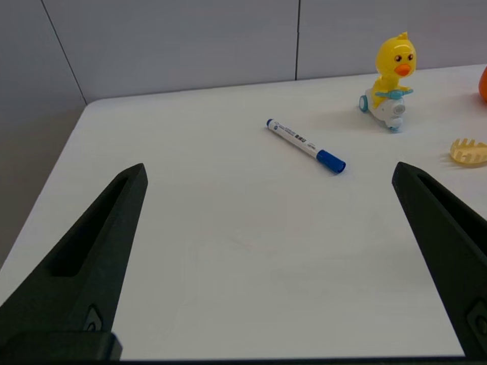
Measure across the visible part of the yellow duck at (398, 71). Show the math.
Physical size ≈ 4.6 cm
Edge pixels: (377, 68), (411, 73)
Size in the image = sqrt((411 - 377)^2 + (73 - 68)^2) = 34 px
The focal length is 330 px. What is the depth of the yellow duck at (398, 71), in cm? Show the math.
Distance from the camera = focal length * physical size / size in the image = 330 * 4.6 / 34 = 44.6 cm
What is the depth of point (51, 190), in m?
0.436
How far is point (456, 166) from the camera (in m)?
0.424
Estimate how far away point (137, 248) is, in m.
0.357
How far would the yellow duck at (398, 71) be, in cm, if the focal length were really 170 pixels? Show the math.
Distance from the camera = focal length * physical size / size in the image = 170 * 4.6 / 34 = 23.0 cm
